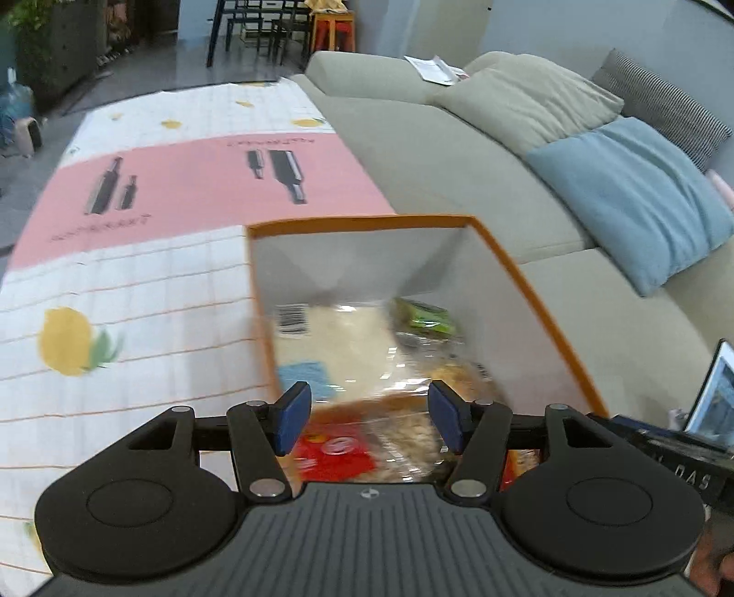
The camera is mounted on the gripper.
the blue cushion located at (633,202) range from camera = 50.7 cm
nearer to lens (the point at (521,34) / the bagged bread loaf located at (340,340)) = the bagged bread loaf located at (340,340)
farther object (the point at (82,299) | the small red packet located at (335,453)) = the point at (82,299)
the green packet located at (425,317) → the point at (521,34) length = 153.3 cm
the point at (166,71) camera depth = 209.0 cm
the green packet located at (425,317) camera range = 31.4 cm
the orange-rimmed white box located at (525,288) camera distance = 26.5 cm
